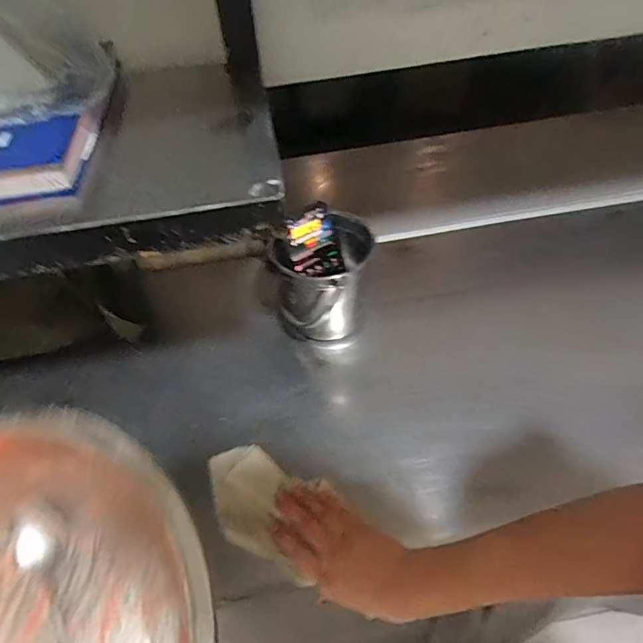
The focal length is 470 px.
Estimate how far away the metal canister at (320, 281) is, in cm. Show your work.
Edges: (320, 202), (320, 342)
Actual size ≈ 19.3 cm
Apparent size = 342 − 202 = 140 px
Distance = focal length × actual size / apparent size = 470 × 19.3 / 140 = 64.8 cm
